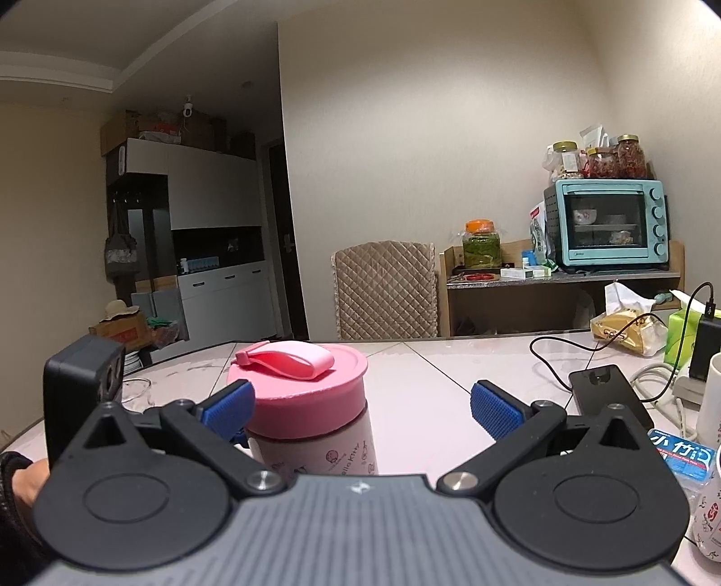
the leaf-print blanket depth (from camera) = not found
